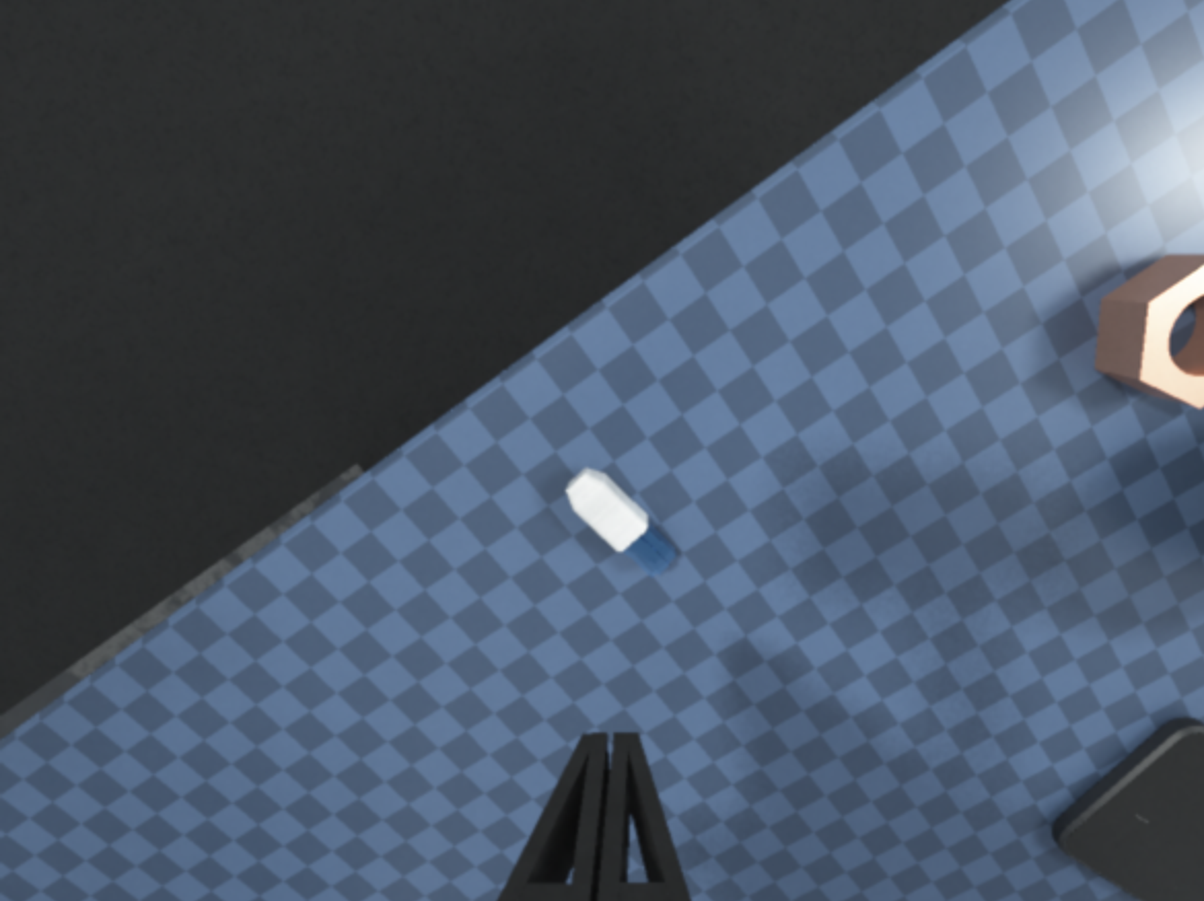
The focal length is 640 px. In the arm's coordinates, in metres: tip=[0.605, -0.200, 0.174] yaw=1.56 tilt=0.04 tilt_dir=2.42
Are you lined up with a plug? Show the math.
Plug: at (620, 521)
Where the gripper would land: (624, 539)
Offset right in the image ≈ -0.001 m
Offset up in the image ≈ 0.006 m
Image right, in the arm's axes = (cos(yaw), sin(yaw)) = (cos(1.56), sin(1.56)) = (0.011, 1.000)
Image up, in the arm's axes = (-sin(yaw), cos(yaw)) = (-1.000, 0.011)
Move = offset right * image right + offset up * image up = -0.001 * (0.011, 1.000) + 0.006 * (-1.000, 0.011) = (-0.006, -0.001) m
New position = tip + move = (0.605, -0.200) + (-0.006, -0.001) = (0.599, -0.201) m
Distance to move = sqrt((-0.006)^2 + (-0.001)^2) = 0.006 m
Lined up (within 0.02 m)? 0.006 < 0.02, so yes
